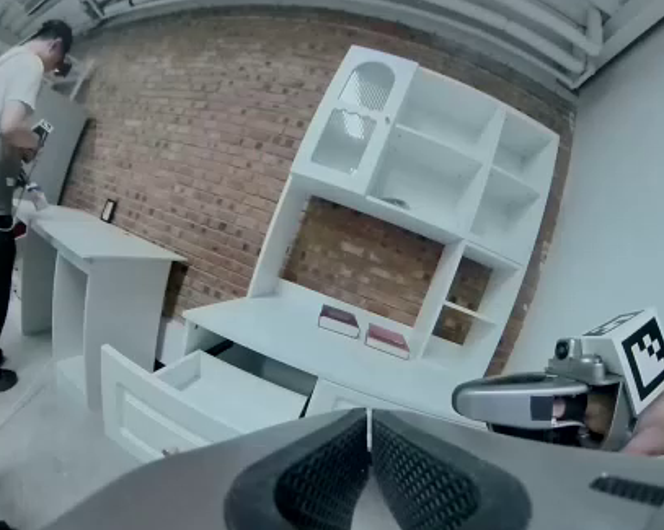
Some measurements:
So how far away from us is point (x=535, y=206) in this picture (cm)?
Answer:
81.5 cm.
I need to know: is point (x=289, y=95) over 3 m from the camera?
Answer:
No.
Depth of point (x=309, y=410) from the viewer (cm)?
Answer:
55.9 cm.
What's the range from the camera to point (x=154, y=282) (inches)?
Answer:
44.0 in.
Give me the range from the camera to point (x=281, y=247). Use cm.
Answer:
109.2 cm.
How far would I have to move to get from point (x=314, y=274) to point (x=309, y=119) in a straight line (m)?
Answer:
0.829 m.
